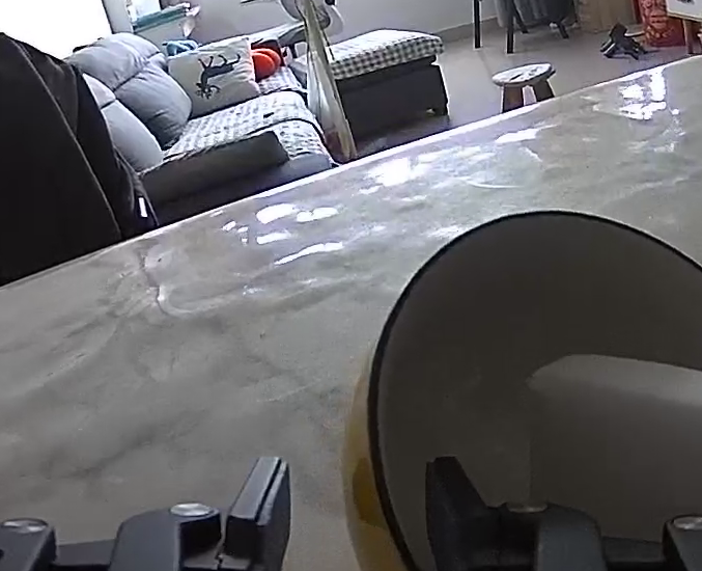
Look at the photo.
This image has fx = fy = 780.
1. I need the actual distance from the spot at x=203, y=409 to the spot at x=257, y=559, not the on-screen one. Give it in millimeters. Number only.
245
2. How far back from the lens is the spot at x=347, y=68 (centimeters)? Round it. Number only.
316
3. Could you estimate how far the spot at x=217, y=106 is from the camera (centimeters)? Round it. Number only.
310
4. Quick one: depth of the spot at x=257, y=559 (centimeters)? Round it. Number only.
11
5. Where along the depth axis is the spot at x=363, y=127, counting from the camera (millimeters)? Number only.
3302
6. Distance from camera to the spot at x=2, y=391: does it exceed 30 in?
no
